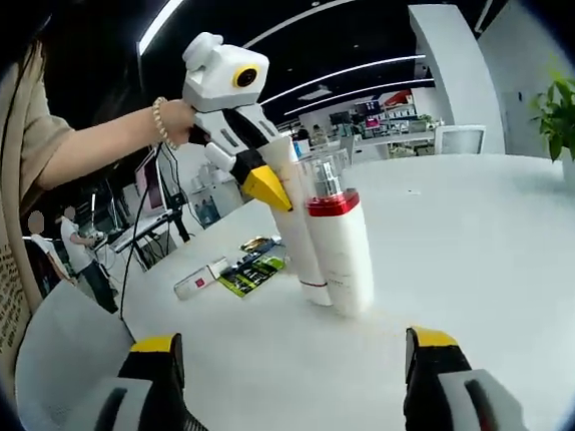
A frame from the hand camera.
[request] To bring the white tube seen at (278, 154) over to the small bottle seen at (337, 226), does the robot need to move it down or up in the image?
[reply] down
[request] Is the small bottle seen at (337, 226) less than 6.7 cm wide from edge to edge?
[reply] Yes
